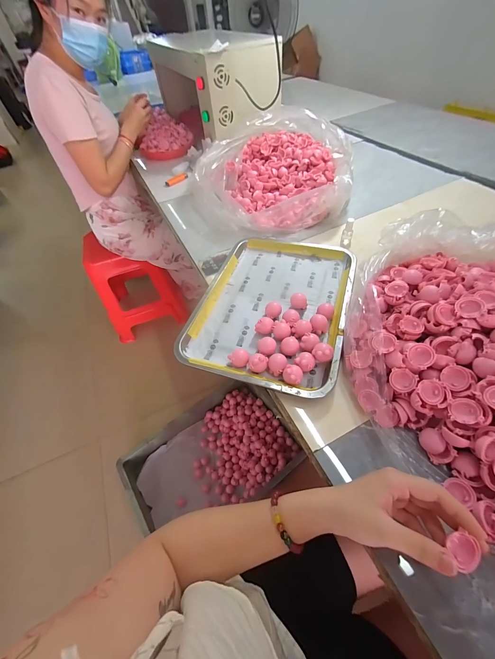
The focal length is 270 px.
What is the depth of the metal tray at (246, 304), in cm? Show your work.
Edge pixels: (176, 339), (339, 367)
True span ≈ 31.3 cm
Apparent span = √((339 - 176)² + (367 - 339)²) = 165 px
Depth = focal length × true span / apparent span = 270 × 31.3 / 165 = 51.2 cm
